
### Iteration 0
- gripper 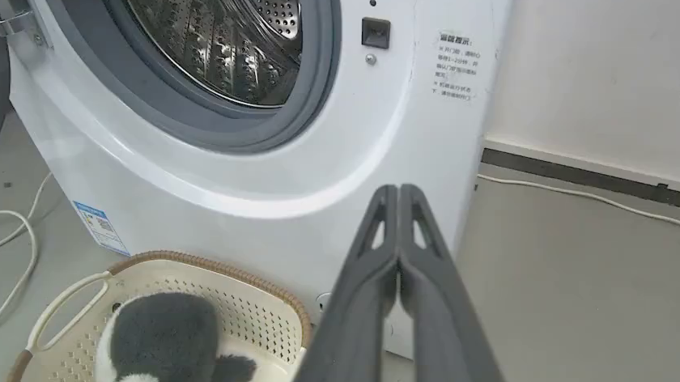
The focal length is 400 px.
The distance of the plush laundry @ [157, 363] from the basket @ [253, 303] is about 5.0 in.
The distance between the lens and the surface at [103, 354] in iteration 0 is 20.0 in.
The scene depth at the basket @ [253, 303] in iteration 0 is 22.2 in.

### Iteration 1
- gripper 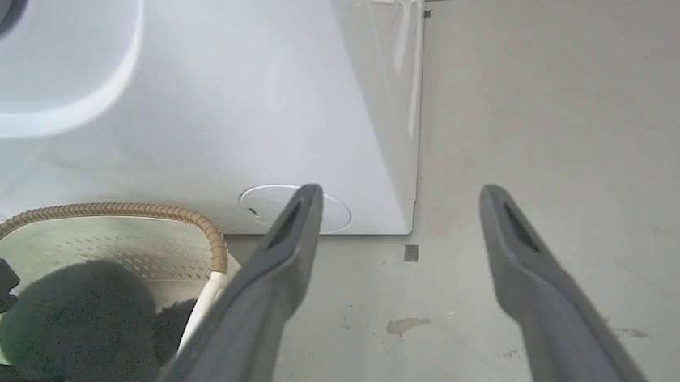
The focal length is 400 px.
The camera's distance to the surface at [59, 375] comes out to 14.6 in.
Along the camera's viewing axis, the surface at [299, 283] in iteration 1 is 3.5 in out.
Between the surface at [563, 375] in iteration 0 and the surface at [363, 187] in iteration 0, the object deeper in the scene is the surface at [563, 375] in iteration 0.
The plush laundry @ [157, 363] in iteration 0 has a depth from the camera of 19.5 in.
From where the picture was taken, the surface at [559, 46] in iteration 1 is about 21.8 in away.
